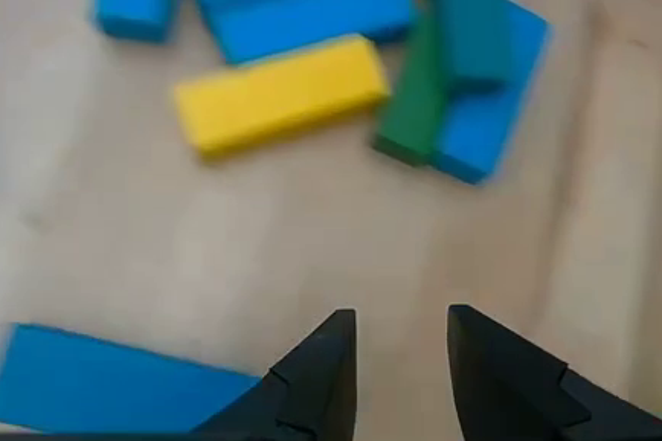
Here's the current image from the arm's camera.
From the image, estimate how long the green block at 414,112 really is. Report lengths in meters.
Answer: close to 0.050 m
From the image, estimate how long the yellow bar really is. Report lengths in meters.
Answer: close to 0.076 m
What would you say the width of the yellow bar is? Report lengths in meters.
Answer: About 0.028 m across.
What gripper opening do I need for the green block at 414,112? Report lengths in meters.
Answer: About 0.019 m, judging by the image.
